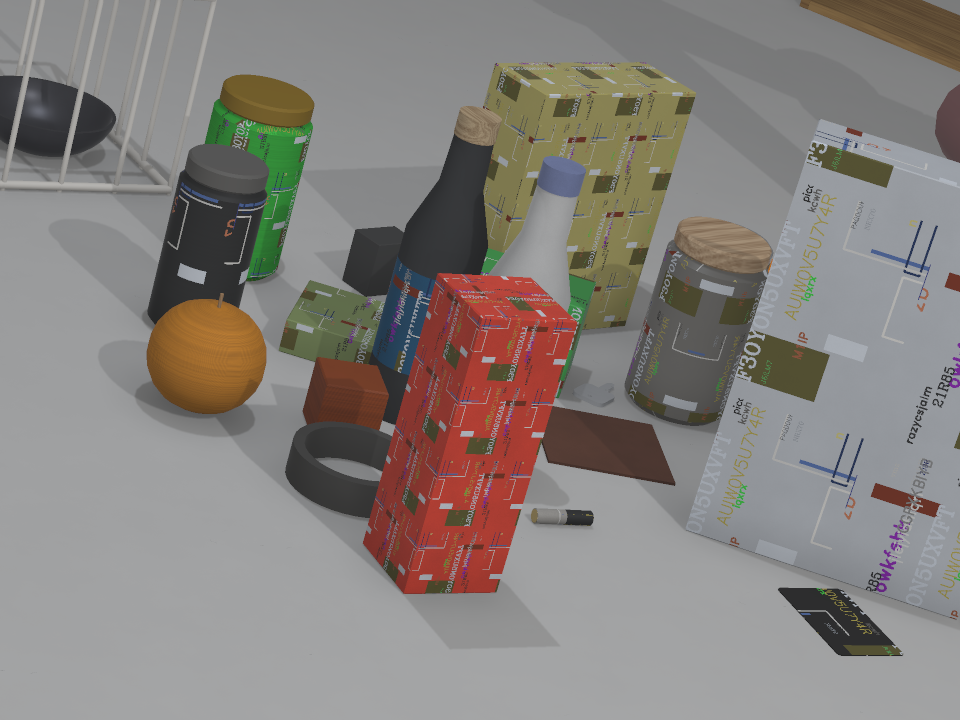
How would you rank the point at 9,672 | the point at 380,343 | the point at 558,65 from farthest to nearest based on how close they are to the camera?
the point at 558,65
the point at 380,343
the point at 9,672

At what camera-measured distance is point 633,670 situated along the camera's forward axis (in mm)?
1840

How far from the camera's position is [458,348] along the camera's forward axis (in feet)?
5.906

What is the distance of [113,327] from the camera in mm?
2108

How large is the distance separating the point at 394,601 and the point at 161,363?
0.262 meters

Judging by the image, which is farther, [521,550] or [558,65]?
[558,65]

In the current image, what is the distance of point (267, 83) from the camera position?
2236mm

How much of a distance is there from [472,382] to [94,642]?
0.931ft

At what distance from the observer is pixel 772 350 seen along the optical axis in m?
1.990

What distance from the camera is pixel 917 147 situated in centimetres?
305.2

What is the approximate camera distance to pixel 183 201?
6.832ft

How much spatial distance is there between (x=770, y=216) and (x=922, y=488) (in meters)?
0.754

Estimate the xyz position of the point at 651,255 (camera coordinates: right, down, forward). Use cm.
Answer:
(14.9, -9.1, 254.1)

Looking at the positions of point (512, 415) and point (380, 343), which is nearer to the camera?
point (512, 415)

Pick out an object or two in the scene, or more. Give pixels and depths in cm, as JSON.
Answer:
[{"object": "bottle", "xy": [436, 248], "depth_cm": 202.9}, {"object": "box", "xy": [468, 433], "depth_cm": 181.4}]

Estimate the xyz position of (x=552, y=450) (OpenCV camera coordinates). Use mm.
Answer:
(52, 65, 2108)

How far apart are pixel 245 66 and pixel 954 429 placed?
0.969m

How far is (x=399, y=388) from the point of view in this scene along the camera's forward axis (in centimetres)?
207.1
